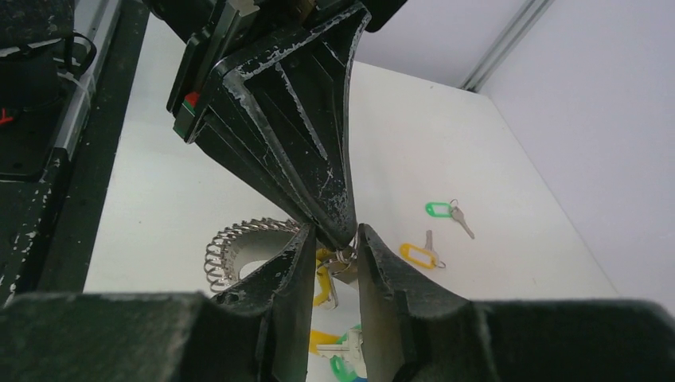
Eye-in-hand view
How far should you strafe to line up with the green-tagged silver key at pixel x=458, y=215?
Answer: My estimate is 17.4 cm to the right.
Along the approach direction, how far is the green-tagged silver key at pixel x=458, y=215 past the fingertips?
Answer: The green-tagged silver key at pixel x=458, y=215 is 20.3 cm ahead.
